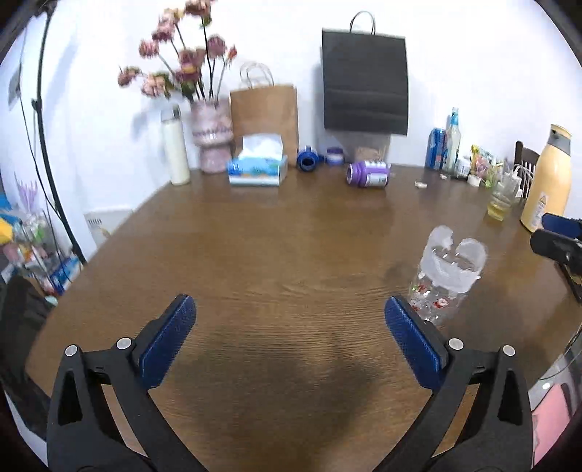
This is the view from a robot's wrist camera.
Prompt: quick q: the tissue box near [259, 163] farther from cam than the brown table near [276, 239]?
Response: yep

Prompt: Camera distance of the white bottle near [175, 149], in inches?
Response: 22.8 in

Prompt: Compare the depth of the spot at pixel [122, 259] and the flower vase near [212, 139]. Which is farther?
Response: the flower vase near [212, 139]

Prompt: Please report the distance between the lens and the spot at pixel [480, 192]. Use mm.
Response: 577 mm

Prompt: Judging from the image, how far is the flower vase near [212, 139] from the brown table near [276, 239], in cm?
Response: 46.5 cm

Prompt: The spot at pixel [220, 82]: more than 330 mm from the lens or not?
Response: yep

